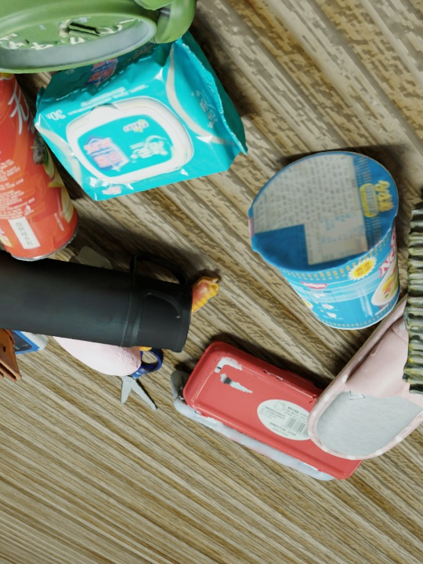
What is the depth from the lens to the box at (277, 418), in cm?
76.2
